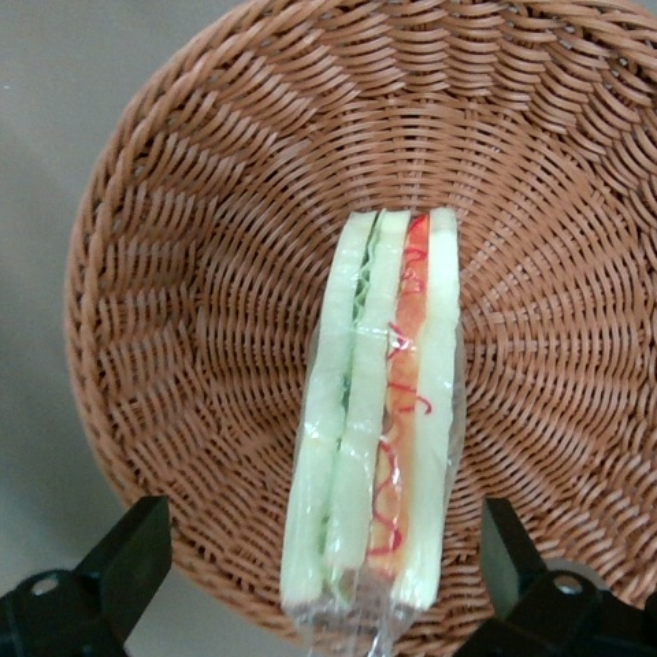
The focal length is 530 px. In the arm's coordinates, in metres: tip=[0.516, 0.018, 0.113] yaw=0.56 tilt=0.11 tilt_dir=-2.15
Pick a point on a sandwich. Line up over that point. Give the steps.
Sandwich: at (379, 412)
Going straight down, the gripper lands at: (329, 505)
Error right in the image: about 0.013 m
Error up in the image: about 0.023 m
Image right, in the arm's axes = (cos(yaw), sin(yaw)) = (cos(0.56), sin(0.56)) = (0.847, 0.531)
Image up, in the arm's axes = (-sin(yaw), cos(yaw)) = (-0.531, 0.847)
Move = error right * image right + error up * image up = 0.013 * (0.847, 0.531) + 0.023 * (-0.531, 0.847) = (-0.001, 0.026) m
Goal = tip + move = (0.516, 0.018) + (-0.001, 0.026) = (0.515, 0.044) m
Length of the move = sqrt((-0.001)^2 + 0.026^2) = 0.026 m
Lined up before the move (within 0.02 m)? 0.026 >= 0.02, so no
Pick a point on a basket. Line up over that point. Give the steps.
Basket: at (203, 274)
Going straight down, the gripper lands at: (329, 505)
Error right in the image: about -0.079 m
Error up in the image: about 0.061 m
Image right, in the arm's axes = (cos(yaw), sin(yaw)) = (cos(0.56), sin(0.56)) = (0.847, 0.531)
Image up, in the arm's axes = (-sin(yaw), cos(yaw)) = (-0.531, 0.847)
Move = error right * image right + error up * image up = -0.079 * (0.847, 0.531) + 0.061 * (-0.531, 0.847) = (-0.099, 0.010) m
Goal = tip + move = (0.516, 0.018) + (-0.099, 0.010) = (0.417, 0.028) m
Length of the move = sqrt((-0.099)^2 + 0.010^2) = 0.100 m
Lined up before the move (within 0.02 m)? 0.100 >= 0.02, so no
